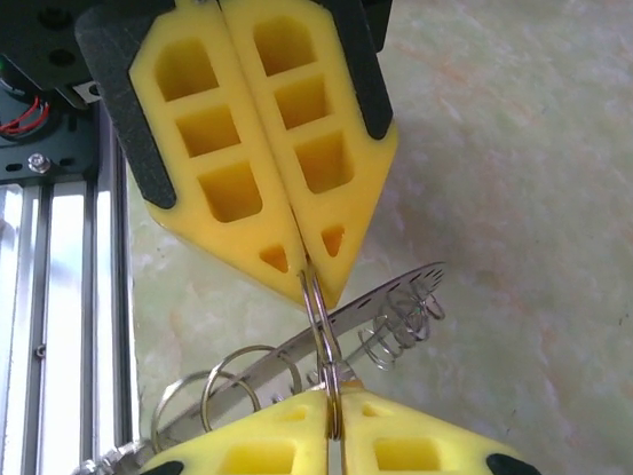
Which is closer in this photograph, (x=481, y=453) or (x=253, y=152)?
(x=481, y=453)

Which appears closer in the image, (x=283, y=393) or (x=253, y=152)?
(x=253, y=152)

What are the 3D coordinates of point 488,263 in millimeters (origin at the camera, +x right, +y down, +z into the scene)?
(126, 19, 323)

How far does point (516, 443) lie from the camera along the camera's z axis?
0.271 m

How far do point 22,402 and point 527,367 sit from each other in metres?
0.313

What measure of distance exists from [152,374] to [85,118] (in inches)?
7.87

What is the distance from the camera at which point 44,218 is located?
12.17 inches

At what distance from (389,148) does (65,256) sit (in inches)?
10.99

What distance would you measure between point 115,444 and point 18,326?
9.6cm

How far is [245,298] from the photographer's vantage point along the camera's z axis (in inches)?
11.64

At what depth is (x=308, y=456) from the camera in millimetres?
65

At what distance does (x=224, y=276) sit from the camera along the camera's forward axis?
0.301 meters

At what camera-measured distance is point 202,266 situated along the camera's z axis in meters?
0.302

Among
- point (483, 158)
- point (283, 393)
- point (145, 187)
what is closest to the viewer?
point (145, 187)

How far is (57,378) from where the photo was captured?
268mm

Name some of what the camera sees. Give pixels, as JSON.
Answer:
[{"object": "thin wire ring", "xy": [319, 327]}]

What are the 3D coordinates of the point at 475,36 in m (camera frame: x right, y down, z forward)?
(0.155, -0.197, 0.428)

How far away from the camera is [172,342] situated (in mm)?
280
